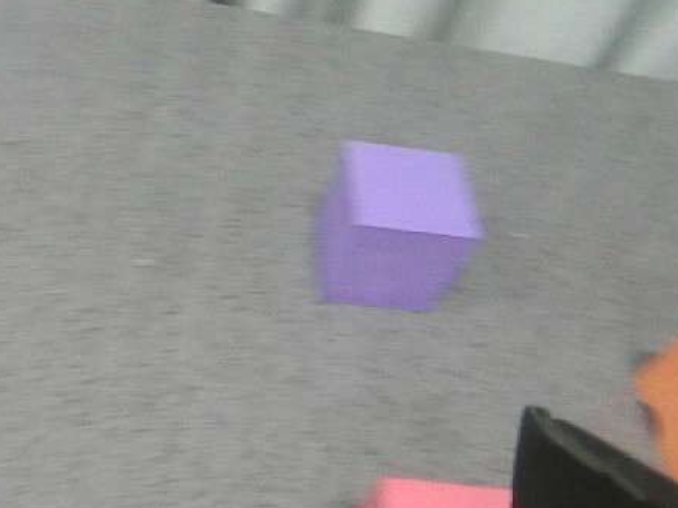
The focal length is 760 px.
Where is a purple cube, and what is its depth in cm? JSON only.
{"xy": [399, 218], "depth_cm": 35.9}
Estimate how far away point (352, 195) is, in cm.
36.4
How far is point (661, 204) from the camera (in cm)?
49.8
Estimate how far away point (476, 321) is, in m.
0.41
